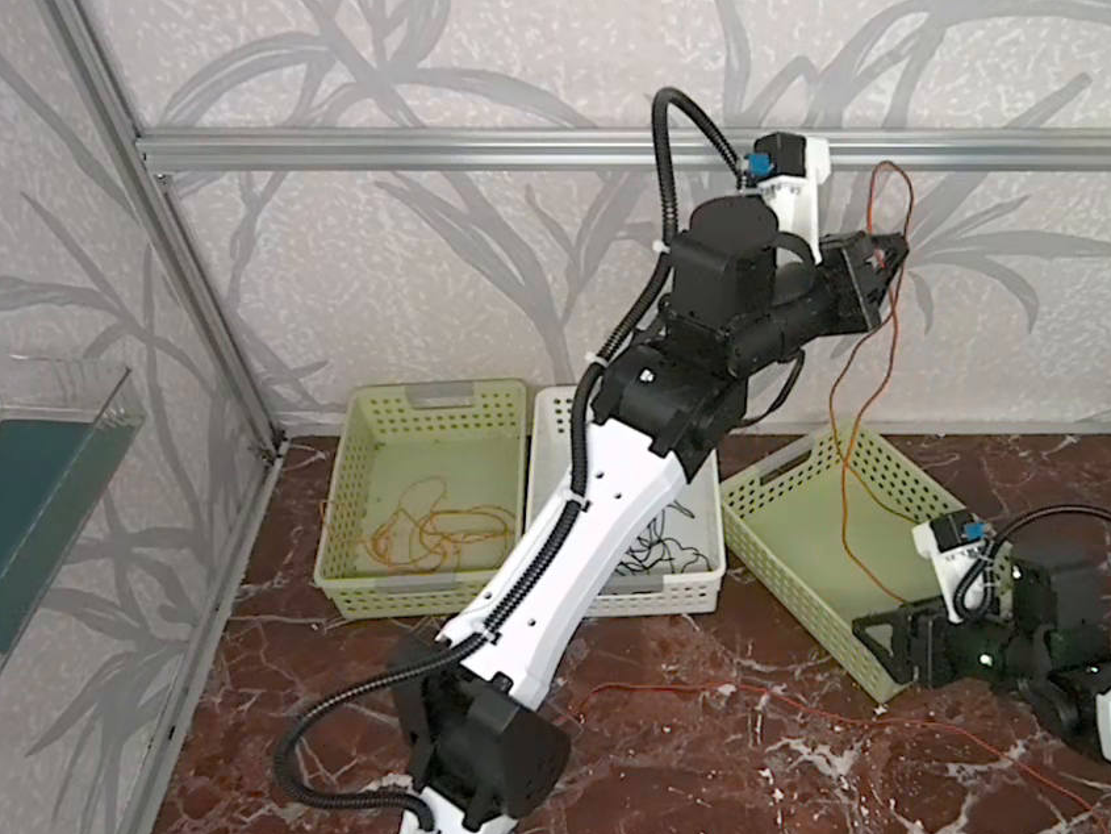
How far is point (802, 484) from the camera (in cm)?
115.9
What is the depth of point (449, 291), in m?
1.121
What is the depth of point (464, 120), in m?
0.961
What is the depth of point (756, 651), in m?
1.036
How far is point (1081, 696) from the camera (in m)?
0.683
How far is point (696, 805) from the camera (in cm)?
92.8
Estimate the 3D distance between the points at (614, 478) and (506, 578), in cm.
9.0
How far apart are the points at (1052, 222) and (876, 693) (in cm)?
55.0
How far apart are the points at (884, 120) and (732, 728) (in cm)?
63.0
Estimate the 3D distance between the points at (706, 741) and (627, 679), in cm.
10.7
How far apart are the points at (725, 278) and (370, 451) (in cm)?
74.2
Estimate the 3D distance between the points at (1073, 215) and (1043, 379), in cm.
23.7
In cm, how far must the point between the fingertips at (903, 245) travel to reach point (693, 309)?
22.8
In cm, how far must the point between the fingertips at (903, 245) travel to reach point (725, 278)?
22.8
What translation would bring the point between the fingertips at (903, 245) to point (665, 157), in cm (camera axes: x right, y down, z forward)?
-18.2, -0.8, -16.3
